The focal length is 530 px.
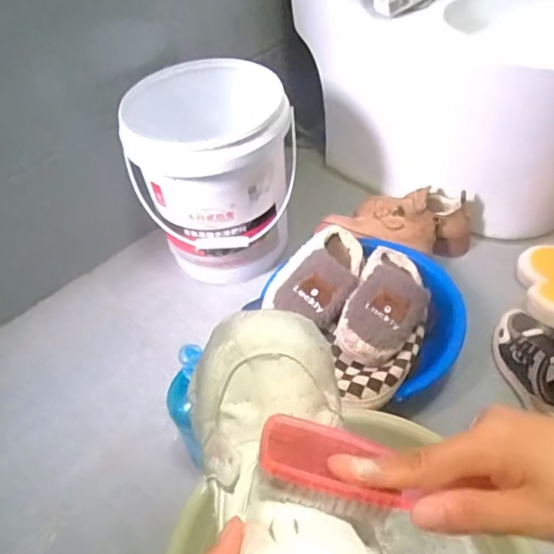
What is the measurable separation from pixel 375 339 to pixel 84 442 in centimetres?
50.3

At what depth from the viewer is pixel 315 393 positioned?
1.042 ft

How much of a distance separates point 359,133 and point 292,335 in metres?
0.899

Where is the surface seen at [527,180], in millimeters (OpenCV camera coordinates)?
(459, -177, 977)

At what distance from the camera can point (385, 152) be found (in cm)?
114.6

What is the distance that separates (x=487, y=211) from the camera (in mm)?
1044

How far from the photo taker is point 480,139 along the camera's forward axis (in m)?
0.937

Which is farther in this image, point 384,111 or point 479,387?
point 384,111

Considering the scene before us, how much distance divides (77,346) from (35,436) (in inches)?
6.90

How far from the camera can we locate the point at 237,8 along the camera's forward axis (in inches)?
44.13

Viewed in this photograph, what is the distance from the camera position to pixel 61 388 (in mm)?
944

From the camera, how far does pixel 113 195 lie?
1041mm

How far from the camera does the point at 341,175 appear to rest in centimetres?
124.0

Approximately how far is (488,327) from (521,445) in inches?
29.95

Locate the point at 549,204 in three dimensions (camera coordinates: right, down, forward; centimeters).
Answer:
(51.6, -13.8, 101.0)

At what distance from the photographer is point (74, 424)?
0.897 m

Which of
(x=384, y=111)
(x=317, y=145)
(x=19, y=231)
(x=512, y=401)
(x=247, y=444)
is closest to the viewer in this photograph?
(x=247, y=444)

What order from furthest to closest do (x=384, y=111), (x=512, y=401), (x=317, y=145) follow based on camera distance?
1. (x=317, y=145)
2. (x=384, y=111)
3. (x=512, y=401)

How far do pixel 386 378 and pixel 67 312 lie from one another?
63.5cm

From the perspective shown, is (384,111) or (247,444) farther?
(384,111)

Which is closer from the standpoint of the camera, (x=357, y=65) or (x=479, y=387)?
(x=479, y=387)

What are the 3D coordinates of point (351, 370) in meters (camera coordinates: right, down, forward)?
(0.109, 0.137, 0.781)

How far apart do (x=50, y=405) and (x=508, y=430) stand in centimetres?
84.7
